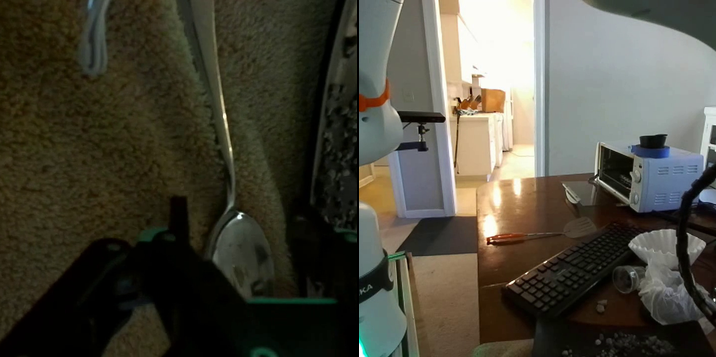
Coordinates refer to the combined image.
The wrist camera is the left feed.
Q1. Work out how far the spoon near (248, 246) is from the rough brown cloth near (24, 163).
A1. 11.7cm

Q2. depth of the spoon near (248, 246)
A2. 19.1cm

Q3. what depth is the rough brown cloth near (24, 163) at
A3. 13.2cm

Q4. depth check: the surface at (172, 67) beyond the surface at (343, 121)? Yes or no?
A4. No

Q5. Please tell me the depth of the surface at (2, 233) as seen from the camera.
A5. 13.1cm

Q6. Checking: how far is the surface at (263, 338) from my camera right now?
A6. 7.3cm

